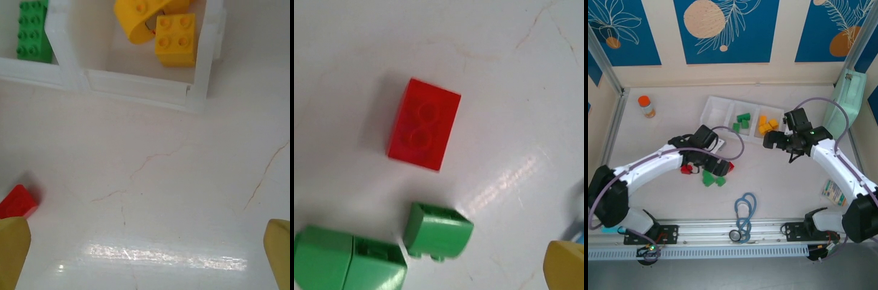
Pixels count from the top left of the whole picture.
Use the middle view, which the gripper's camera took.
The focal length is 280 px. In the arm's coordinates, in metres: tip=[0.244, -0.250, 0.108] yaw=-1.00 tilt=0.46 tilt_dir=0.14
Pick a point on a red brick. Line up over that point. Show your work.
Red brick: pixel (424, 124)
Going straight down, the gripper lands at: (385, 201)
Error right in the picture ≈ 0.021 m
Error up in the picture ≈ 0.048 m
Picture right, in the arm's axes = (cos(yaw), sin(yaw)) = (cos(-1.00), sin(-1.00)) = (0.540, -0.841)
Picture up, in the arm's axes = (-sin(yaw), cos(yaw)) = (0.841, 0.540)
Move = error right × picture right + error up × picture up = 0.021 × (0.540, -0.841) + 0.048 × (0.841, 0.540) = (0.052, 0.008) m
New position = tip + move = (0.244, -0.250) + (0.052, 0.008) = (0.296, -0.242) m
Length of the move = √(0.052² + 0.008²) = 0.053 m
Lined up to begin with (within 0.02 m)? 0.053 ≥ 0.02, so no
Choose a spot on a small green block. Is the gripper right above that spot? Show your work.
Small green block: pixel (438, 229)
Going straight down, the gripper lands at: (385, 201)
Error right in the picture ≈ 0.027 m
Error up in the picture ≈ -0.012 m
Picture right, in the arm's axes = (cos(yaw), sin(yaw)) = (cos(-1.00), sin(-1.00)) = (0.540, -0.841)
Picture up, in the arm's axes = (-sin(yaw), cos(yaw)) = (0.841, 0.540)
Move = error right × picture right + error up × picture up = 0.027 × (0.540, -0.841) + (-0.012) × (0.841, 0.540) = (0.004, -0.029) m
New position = tip + move = (0.244, -0.250) + (0.004, -0.029) = (0.248, -0.279) m
Length of the move = √(0.004² + (-0.029)²) = 0.029 m
Lined up (within 0.02 m)? 0.029 ≥ 0.02, so no
